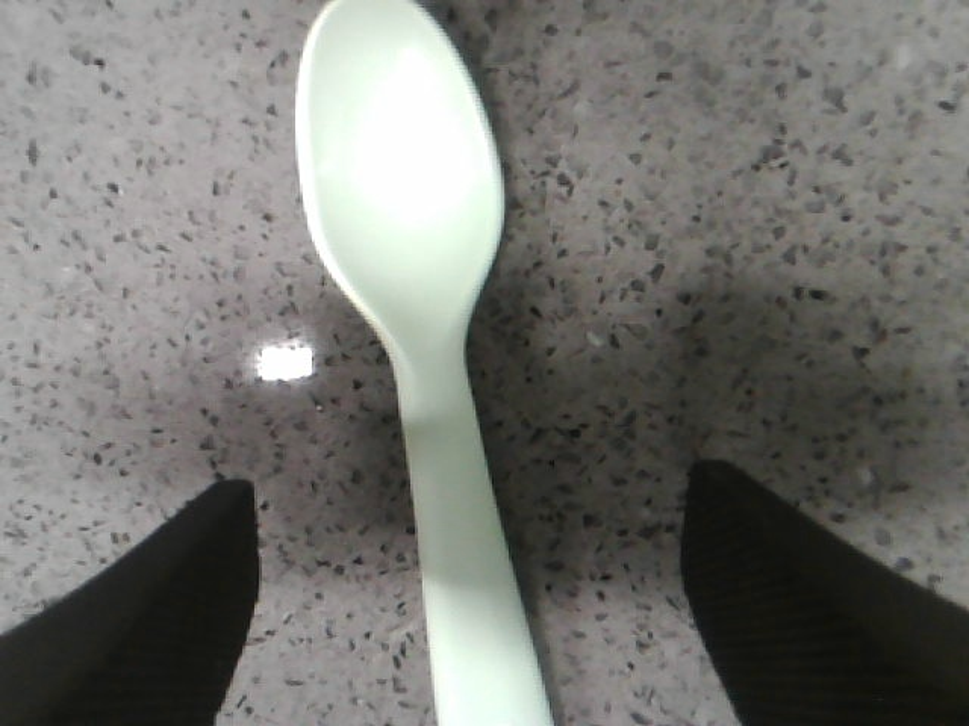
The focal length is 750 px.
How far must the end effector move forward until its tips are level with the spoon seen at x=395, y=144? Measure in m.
about 0.020 m
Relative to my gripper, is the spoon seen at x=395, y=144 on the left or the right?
left
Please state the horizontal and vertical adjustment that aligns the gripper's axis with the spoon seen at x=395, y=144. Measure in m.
0.011 m left, 0.056 m up
